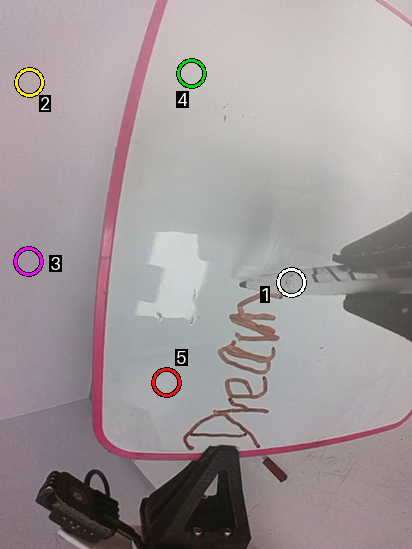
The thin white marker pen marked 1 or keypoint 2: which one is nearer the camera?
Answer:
The thin white marker pen marked 1
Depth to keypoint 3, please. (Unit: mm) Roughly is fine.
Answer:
484 millimeters
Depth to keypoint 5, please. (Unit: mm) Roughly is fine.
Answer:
158 millimeters
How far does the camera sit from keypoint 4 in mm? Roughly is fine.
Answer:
124 millimeters
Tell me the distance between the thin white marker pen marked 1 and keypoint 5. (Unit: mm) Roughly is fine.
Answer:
93 millimeters
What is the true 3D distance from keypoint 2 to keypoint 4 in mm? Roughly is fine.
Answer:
381 millimeters
